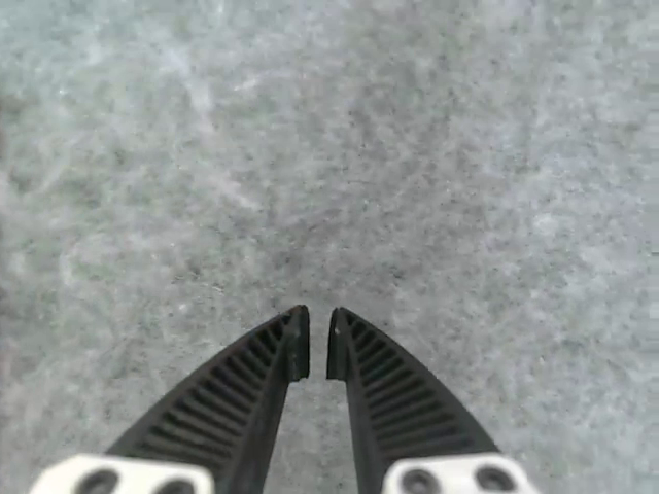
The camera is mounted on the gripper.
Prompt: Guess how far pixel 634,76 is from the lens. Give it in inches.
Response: 6.6 in

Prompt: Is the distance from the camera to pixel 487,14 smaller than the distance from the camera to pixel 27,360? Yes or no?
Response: no

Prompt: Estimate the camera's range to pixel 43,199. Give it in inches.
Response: 5.5 in

